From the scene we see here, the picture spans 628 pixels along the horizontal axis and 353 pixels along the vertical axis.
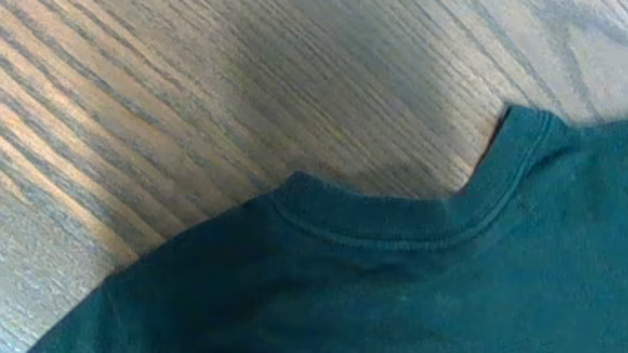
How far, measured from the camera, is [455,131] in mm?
298

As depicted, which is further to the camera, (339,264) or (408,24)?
(408,24)

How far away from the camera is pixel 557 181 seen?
31.6cm

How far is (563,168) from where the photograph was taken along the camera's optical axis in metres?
0.318

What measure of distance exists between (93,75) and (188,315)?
0.338ft

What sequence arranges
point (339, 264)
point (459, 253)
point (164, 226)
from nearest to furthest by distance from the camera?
1. point (164, 226)
2. point (339, 264)
3. point (459, 253)

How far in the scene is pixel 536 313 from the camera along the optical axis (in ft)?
0.959

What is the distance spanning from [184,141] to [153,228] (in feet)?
0.127

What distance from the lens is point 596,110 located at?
0.336m

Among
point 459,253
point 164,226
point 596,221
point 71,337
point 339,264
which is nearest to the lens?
point 71,337

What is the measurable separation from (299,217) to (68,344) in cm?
10.5

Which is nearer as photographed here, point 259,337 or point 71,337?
point 71,337

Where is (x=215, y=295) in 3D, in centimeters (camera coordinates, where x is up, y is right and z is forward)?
(-4.8, -4.0, 23.6)

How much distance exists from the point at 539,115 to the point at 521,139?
0.063 feet

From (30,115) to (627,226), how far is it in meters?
0.304

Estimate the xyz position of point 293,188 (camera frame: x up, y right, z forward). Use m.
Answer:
(-0.006, -0.009, 0.259)

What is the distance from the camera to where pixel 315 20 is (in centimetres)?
28.3

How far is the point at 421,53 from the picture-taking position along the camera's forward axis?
11.83 inches

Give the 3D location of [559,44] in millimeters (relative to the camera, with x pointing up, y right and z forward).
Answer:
(73, 137, 337)

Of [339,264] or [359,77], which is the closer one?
[339,264]

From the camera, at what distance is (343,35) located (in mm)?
286

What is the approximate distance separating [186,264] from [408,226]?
0.343 feet

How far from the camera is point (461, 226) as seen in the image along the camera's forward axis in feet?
0.943
